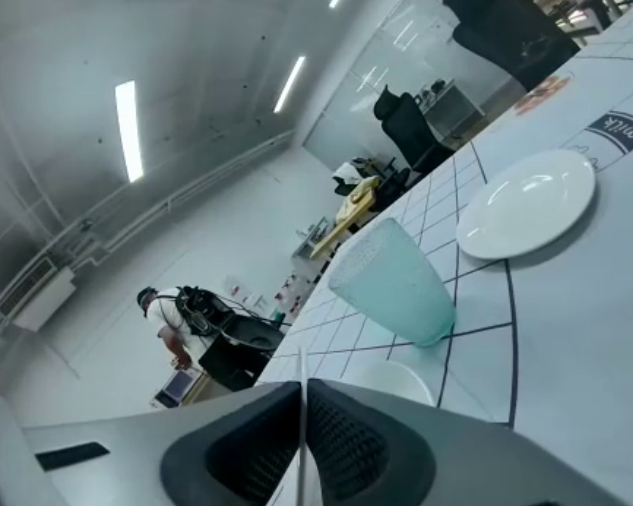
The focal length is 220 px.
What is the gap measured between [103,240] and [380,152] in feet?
18.019

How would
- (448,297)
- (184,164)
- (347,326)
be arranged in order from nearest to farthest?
(448,297) < (347,326) < (184,164)

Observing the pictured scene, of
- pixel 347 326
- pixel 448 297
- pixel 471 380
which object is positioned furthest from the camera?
pixel 347 326

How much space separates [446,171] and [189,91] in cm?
429.0

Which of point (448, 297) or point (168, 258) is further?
point (168, 258)

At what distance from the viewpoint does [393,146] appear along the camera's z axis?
180.04 inches

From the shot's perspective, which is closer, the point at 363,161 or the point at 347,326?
the point at 347,326

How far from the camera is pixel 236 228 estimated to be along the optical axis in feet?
12.687

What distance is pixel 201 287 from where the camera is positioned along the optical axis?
311.3cm

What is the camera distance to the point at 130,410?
189.7cm

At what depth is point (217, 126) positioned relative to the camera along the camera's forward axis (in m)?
4.220

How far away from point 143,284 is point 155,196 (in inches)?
57.17

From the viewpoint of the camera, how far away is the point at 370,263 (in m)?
0.149

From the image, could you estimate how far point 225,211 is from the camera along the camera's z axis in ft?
12.976

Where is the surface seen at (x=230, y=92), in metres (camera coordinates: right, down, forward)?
(-1.675, -3.237, 3.758)

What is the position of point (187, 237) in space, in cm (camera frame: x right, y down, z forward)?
(-215.5, -28.6, 338.8)

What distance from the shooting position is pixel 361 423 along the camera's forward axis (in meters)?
0.068

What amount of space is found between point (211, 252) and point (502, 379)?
3837 mm

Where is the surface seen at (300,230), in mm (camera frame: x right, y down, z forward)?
(-324, -463, 4462)

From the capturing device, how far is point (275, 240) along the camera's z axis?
13.483 ft

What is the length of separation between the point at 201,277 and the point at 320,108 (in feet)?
14.862

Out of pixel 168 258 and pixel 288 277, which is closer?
pixel 168 258

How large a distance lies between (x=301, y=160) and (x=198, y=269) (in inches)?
153.94
